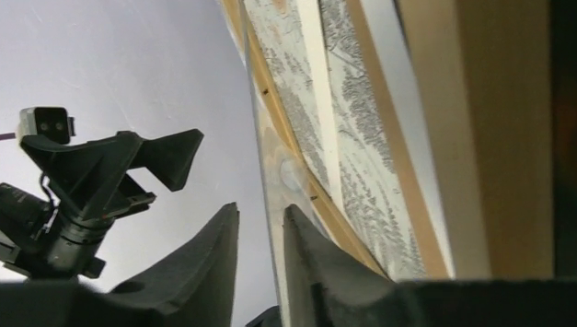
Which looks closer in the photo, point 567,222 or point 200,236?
point 567,222

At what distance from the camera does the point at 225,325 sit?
106mm

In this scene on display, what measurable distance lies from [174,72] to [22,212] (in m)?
0.33

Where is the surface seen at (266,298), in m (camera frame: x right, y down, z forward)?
(-0.050, 0.296, 0.870)

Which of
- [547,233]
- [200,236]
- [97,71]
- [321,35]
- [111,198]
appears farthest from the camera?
[97,71]

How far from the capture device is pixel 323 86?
0.22 meters

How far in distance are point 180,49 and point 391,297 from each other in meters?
0.65

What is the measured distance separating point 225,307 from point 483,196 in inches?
2.71

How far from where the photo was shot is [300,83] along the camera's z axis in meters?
0.27

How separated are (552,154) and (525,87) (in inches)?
0.62

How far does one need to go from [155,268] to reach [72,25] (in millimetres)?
613

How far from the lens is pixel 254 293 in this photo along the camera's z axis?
0.86 metres

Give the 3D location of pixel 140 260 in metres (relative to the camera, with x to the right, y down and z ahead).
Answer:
(-0.287, 0.187, 0.751)

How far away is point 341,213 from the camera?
34.4 centimetres

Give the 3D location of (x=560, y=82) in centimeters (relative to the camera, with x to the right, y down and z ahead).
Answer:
(4.4, -1.3, 6.7)

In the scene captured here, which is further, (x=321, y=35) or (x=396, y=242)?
(x=396, y=242)

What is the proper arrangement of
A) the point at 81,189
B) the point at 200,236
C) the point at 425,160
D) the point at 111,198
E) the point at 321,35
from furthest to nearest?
the point at 111,198, the point at 81,189, the point at 321,35, the point at 425,160, the point at 200,236

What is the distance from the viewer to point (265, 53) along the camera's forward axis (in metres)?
0.35

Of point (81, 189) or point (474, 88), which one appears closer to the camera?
point (474, 88)

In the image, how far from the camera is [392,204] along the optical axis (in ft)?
0.65

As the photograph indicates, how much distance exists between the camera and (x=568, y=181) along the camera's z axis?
2.99 inches

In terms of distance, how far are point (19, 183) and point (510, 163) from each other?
29.39 inches

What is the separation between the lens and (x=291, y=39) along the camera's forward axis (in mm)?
237
